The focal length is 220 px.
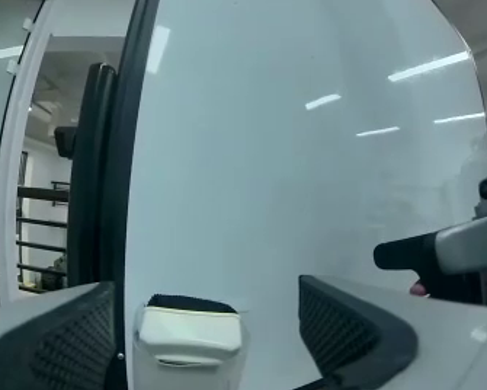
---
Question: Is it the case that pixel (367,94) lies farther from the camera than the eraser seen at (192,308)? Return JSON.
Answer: {"answer": true}

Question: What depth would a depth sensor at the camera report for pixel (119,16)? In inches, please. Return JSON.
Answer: {"answer_in": 44.3}

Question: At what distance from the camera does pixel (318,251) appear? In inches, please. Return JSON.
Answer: {"answer_in": 8.5}

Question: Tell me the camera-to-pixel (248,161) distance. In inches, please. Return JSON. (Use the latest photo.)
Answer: {"answer_in": 7.0}

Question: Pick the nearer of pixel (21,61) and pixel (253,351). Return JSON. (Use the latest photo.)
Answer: {"answer": "pixel (253,351)"}

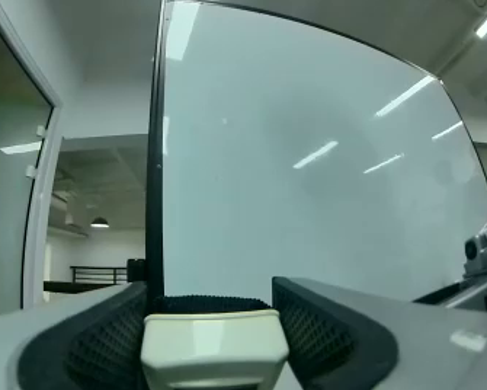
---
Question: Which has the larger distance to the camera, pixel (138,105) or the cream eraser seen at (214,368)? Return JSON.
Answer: {"answer": "pixel (138,105)"}

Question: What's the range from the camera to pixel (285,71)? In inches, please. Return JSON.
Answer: {"answer_in": 15.6}

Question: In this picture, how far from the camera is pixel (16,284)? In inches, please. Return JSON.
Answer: {"answer_in": 34.6}

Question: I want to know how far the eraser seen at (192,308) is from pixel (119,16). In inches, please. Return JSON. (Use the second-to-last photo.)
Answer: {"answer_in": 74.0}

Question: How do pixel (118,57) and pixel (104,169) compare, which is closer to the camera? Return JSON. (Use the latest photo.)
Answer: {"answer": "pixel (118,57)"}

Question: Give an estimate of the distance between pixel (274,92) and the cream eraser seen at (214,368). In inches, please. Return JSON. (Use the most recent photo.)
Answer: {"answer_in": 15.5}

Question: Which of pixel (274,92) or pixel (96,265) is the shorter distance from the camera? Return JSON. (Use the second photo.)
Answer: {"answer": "pixel (274,92)"}

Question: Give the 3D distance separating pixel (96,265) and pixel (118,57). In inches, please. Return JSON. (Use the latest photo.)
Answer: {"answer_in": 156.5}

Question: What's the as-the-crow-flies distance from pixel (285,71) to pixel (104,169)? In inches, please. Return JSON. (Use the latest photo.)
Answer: {"answer_in": 158.6}

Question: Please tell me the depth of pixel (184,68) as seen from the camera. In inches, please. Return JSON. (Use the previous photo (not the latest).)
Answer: {"answer_in": 6.0}

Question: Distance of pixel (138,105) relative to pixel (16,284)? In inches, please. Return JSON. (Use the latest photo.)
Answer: {"answer_in": 64.1}

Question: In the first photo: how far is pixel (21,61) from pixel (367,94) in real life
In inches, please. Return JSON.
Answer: {"answer_in": 70.0}

